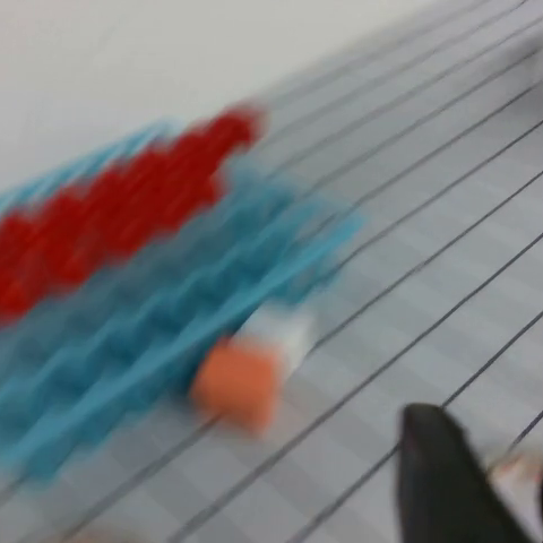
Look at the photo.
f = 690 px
[request] Estimate the distance from the camera to the orange block located at [235, 389]. Use millimeters. Leave out the unit.
[reply] 365
[request] How wide does the orange block located at [235, 389] measure, in millimeters? Leave out the unit.
[reply] 46
